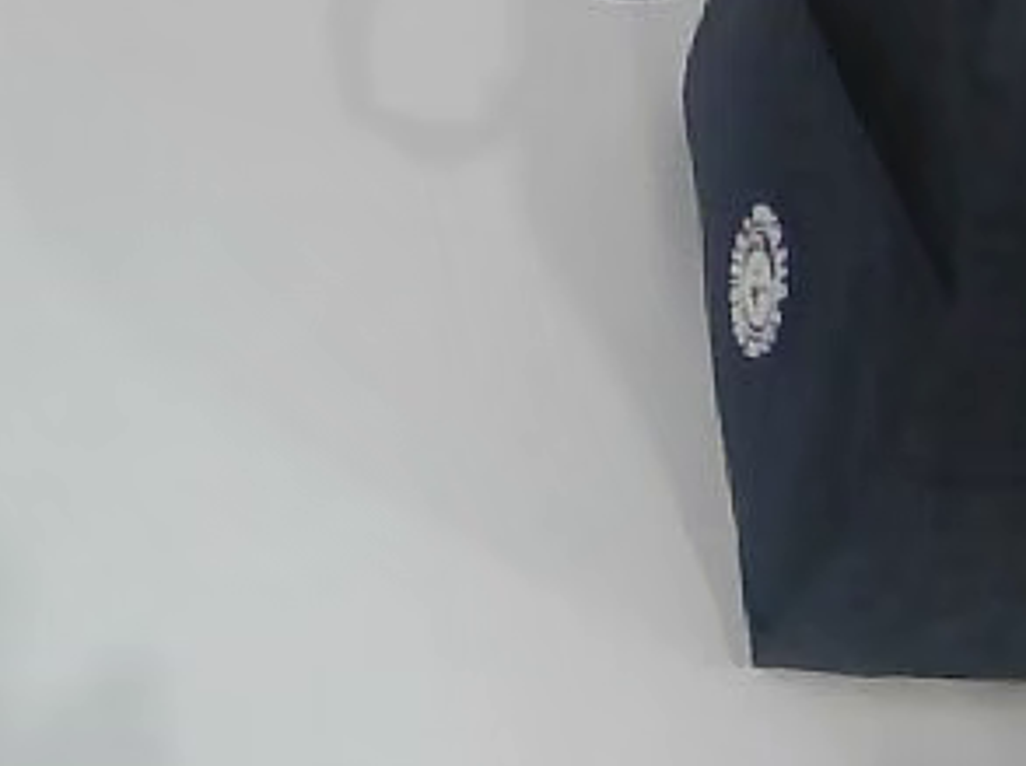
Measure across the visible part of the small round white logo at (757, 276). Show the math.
True size ≈ 3.5 cm
Opposite edges: (751, 358), (764, 205)
Size in the image = √((764 − 751)² + (358 − 205)²) = 154 px
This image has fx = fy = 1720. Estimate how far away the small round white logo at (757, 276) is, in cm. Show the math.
Distance from the camera = focal length × true size ÷ size in the image = 1720 × 3.5 ÷ 154 = 39.1 cm
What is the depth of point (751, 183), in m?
0.397
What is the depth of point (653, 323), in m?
0.449
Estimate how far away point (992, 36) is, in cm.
28.9
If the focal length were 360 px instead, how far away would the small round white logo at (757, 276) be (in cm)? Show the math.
Distance from the camera = focal length × true size ÷ size in the image = 360 × 3.5 ÷ 154 = 8.2 cm
